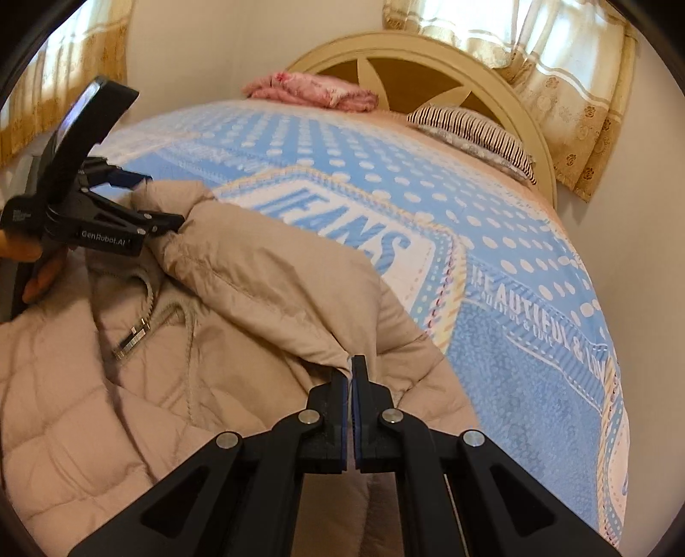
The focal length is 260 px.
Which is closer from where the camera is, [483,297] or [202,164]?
[483,297]

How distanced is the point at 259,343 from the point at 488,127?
49.55 inches

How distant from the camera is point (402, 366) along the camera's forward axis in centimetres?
16.2

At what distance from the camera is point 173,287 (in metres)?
0.160

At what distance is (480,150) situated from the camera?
34.18 inches

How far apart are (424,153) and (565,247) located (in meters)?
0.469

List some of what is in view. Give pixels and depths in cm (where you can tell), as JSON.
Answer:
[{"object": "striped pillow", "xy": [475, 133], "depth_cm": 87.0}, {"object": "wooden headboard", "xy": [428, 64]}, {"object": "large beige quilted jacket", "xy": [180, 343], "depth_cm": 14.2}, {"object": "blue dotted bedspread", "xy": [492, 240], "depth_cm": 37.3}, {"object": "folded pink blanket", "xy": [313, 90], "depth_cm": 84.3}]

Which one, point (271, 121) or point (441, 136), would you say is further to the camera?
point (441, 136)

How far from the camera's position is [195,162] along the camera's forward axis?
0.353 meters

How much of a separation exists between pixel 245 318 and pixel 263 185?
0.265 meters

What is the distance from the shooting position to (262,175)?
348mm

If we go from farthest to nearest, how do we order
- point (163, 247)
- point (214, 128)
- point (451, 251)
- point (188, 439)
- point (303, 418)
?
1. point (214, 128)
2. point (451, 251)
3. point (163, 247)
4. point (188, 439)
5. point (303, 418)

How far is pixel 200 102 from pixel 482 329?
2258mm

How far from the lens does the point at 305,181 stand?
35.8 cm

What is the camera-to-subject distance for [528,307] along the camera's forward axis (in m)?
0.271

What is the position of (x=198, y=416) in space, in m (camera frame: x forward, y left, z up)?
(0.112, 0.078, -0.064)

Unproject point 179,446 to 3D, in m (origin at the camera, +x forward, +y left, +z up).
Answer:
(0.092, 0.080, -0.073)

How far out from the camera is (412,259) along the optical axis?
0.903 feet
